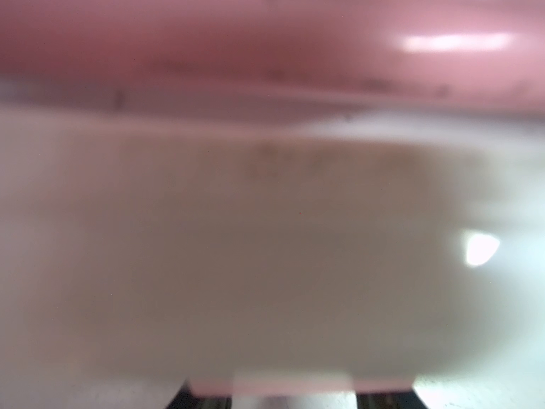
(1) what is distance of the spot at pixel [436, 361] to the camera
Solution: 11.7 centimeters.
(2) Estimate depth: the spot at pixel [34, 348].
Solution: 12.7 centimeters.
(3) Depth to the spot at pixel [333, 367], please.
Solution: 11.9 centimeters.
(4) I want to know how far the spot at pixel [26, 385] is from the camera.
Solution: 12.2 centimeters.
(5) Would the spot at pixel [90, 354] be more than 5 centimeters from the camera in this shot?
Solution: Yes.
